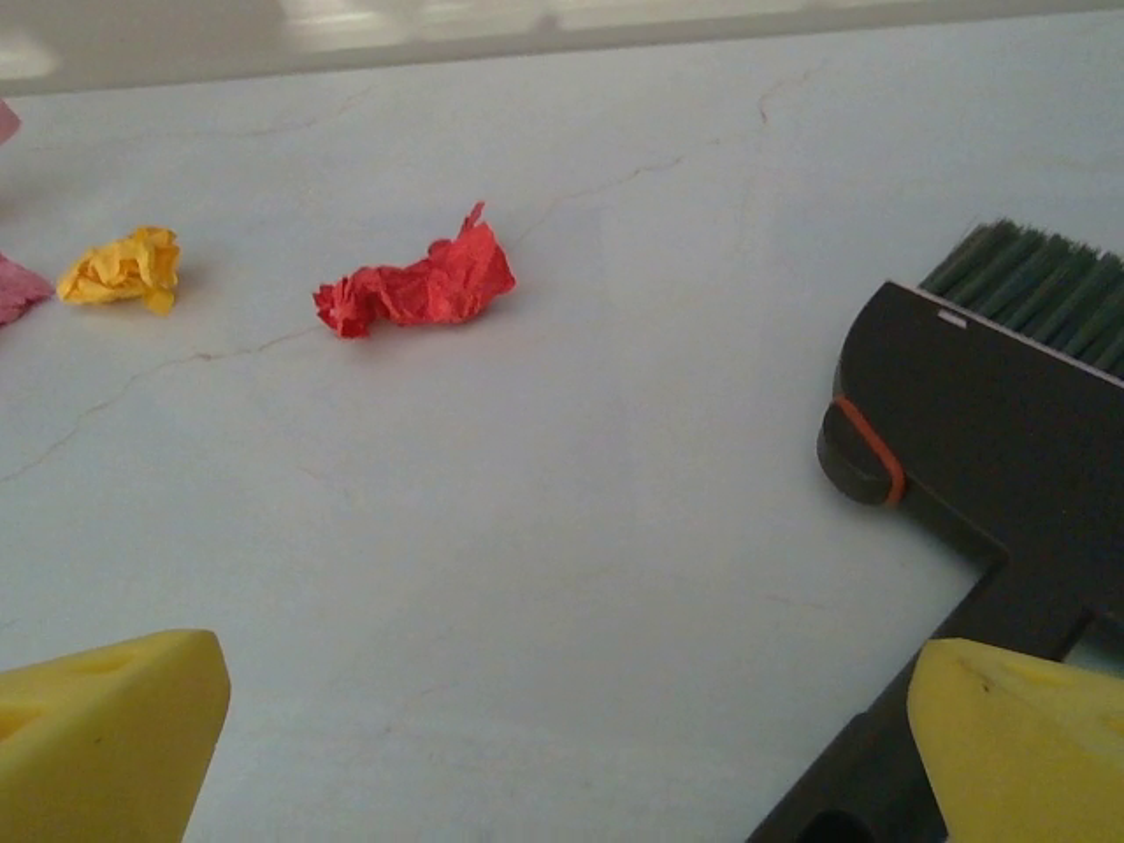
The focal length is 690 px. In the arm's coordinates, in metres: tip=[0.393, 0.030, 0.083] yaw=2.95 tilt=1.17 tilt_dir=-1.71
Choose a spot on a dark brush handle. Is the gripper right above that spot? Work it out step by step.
Dark brush handle: at (864, 791)
Spot straight below the gripper: (610, 786)
Gap right in the image ≈ 0.047 m
Gap up in the image ≈ -0.007 m
Image right, in the arm's axes = (cos(yaw), sin(yaw)) = (cos(2.95), sin(2.95)) = (-0.982, 0.190)
Image up, in the arm's axes = (-sin(yaw), cos(yaw)) = (-0.190, -0.982)
Move = gap right × image right + gap up × image up = 0.047 × (-0.982, 0.190) + (-0.007) × (-0.190, -0.982) = (-0.045, 0.016) m
Goal = tip + move = (0.393, 0.030) + (-0.045, 0.016) = (0.348, 0.046) m
Length of the move = √((-0.045)² + 0.016²) = 0.048 m
Lined up (within 0.02 m)? 0.048 ≥ 0.02, so no
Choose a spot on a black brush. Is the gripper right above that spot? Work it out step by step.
Black brush: at (973, 417)
Spot straight below the gripper: (610, 786)
Gap right in the image ≈ 0.095 m
Gap up in the image ≈ 0.076 m
Image right, in the arm's axes = (cos(yaw), sin(yaw)) = (cos(2.95), sin(2.95)) = (-0.982, 0.190)
Image up, in the arm's axes = (-sin(yaw), cos(yaw)) = (-0.190, -0.982)
Move = gap right × image right + gap up × image up = 0.095 × (-0.982, 0.190) + 0.076 × (-0.190, -0.982) = (-0.108, -0.057) m
Goal = tip + move = (0.393, 0.030) + (-0.108, -0.057) = (0.285, -0.027) m
Length of the move = √((-0.108)² + (-0.057)²) = 0.122 m
Lined up (within 0.02 m)? 0.122 ≥ 0.02, so no
